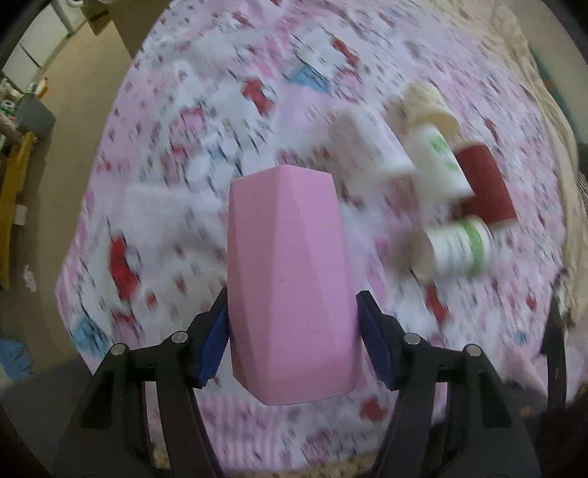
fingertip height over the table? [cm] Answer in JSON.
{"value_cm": 6.2}
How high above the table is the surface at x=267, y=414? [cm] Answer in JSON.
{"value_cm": 1.8}
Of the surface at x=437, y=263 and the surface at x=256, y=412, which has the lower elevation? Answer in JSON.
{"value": "surface at x=256, y=412"}
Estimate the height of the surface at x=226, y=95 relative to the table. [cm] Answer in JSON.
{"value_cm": 0.0}
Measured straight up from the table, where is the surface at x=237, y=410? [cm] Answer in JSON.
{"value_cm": 2.0}
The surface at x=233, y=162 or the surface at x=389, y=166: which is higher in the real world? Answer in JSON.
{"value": "surface at x=389, y=166"}
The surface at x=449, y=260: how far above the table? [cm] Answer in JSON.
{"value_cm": 5.3}
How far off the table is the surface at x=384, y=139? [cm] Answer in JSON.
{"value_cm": 6.0}
